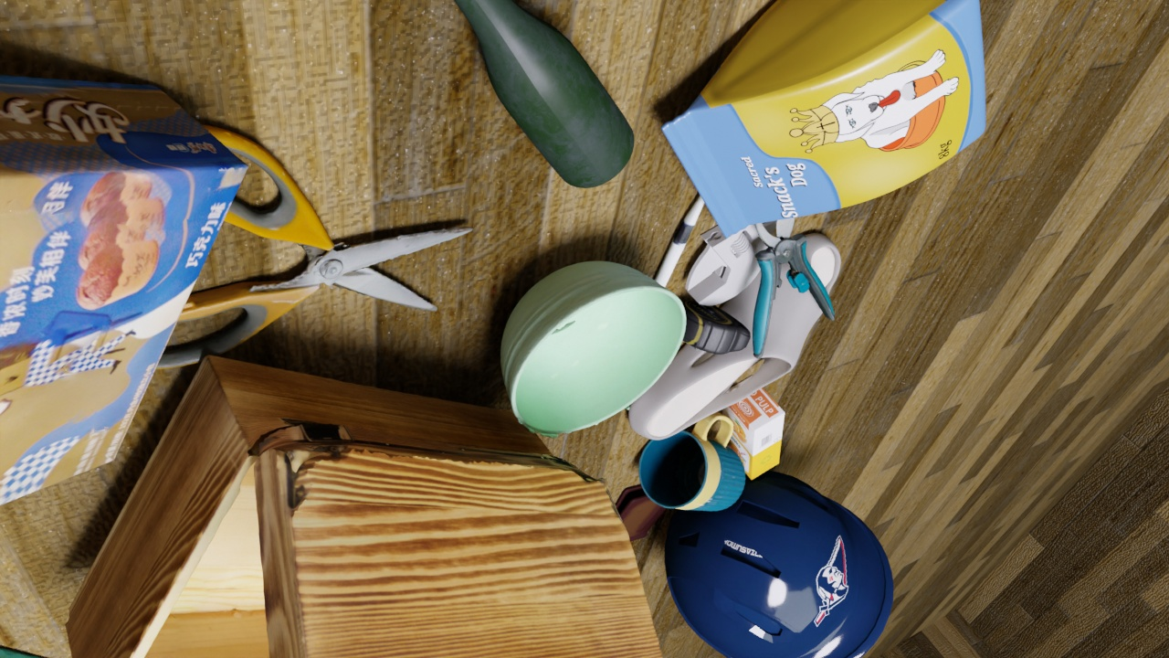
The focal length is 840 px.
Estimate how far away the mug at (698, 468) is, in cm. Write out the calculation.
Edges: (638, 467), (744, 467)
Real span ≈ 11.7 cm
Span in the image = 744 - 638 = 106 px
Distance from the camera = focal length × real span / span in the image = 840 × 11.7 / 106 = 92.7 cm
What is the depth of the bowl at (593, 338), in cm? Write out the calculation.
Edges: (501, 340), (683, 340)
Real span ≈ 14.0 cm
Span in the image = 683 - 501 = 182 px
Distance from the camera = focal length × real span / span in the image = 840 × 14.0 / 182 = 64.6 cm
